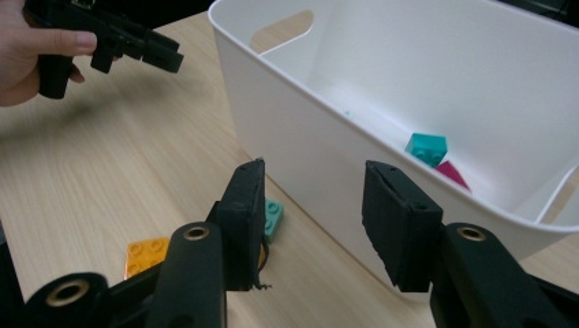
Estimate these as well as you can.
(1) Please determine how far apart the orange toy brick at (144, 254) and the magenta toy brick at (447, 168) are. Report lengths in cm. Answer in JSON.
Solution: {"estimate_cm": 27.4}
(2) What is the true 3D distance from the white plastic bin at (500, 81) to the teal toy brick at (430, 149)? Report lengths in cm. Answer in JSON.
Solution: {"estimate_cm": 7.8}
